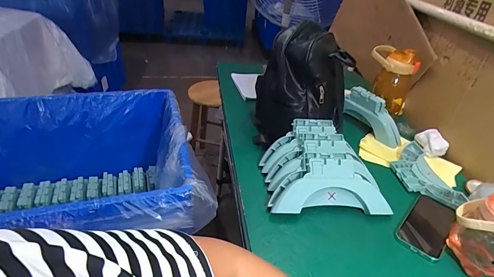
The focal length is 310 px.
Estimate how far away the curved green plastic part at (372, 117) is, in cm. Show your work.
Endpoints: (345, 90), (400, 136)
Actual span: about 21.4 cm
Span in the image = sqrt((400 - 345)^2 + (136 - 90)^2) = 72 px
Depth = focal length * actual span / span in the image = 310 * 21.4 / 72 = 92.1 cm
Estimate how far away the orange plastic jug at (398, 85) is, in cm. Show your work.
Endpoints: (394, 47), (394, 117)
Actual span: about 21.1 cm
Span in the image = 117 - 47 = 70 px
Depth = focal length * actual span / span in the image = 310 * 21.1 / 70 = 93.4 cm
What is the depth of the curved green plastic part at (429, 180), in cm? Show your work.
Endpoints: (401, 151), (456, 208)
Actual span: about 20.1 cm
Span in the image = sqrt((456 - 401)^2 + (208 - 151)^2) = 79 px
Depth = focal length * actual span / span in the image = 310 * 20.1 / 79 = 78.9 cm
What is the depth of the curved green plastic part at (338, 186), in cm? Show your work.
Endpoints: (270, 210), (393, 212)
Actual span: about 26.8 cm
Span in the image = sqrt((393 - 270)^2 + (212 - 210)^2) = 123 px
Depth = focal length * actual span / span in the image = 310 * 26.8 / 123 = 67.5 cm
